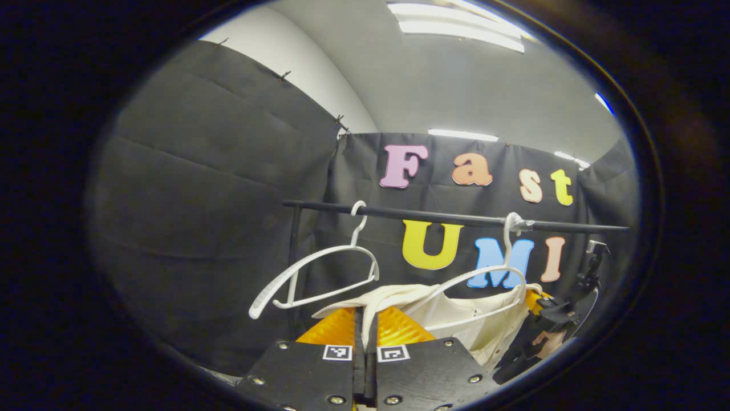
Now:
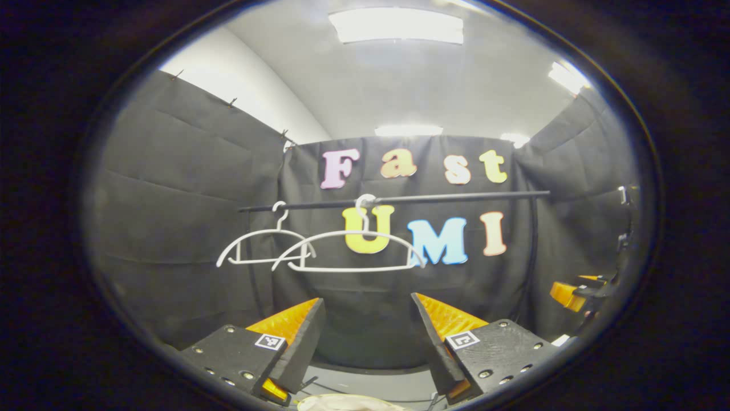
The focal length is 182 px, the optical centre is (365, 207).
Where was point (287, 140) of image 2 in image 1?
[341, 127]
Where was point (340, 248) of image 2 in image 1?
[394, 258]
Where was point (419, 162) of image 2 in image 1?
[494, 171]
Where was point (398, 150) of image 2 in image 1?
[472, 155]
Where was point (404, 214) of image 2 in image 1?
[473, 230]
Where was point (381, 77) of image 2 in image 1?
[442, 80]
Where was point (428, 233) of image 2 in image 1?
[494, 253]
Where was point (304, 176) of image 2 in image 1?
[361, 169]
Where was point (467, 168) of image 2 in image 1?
[540, 185]
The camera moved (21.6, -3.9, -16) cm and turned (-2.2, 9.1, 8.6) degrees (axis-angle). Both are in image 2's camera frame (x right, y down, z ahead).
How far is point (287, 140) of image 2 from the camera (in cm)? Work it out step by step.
Same point in image 1: (341, 127)
Lens distortion: too large to triangulate
Depth by eye: about 152.5 cm
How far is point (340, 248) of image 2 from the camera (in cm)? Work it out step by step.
Same point in image 1: (394, 258)
Lens distortion: too large to triangulate
Depth by eye: about 111.9 cm
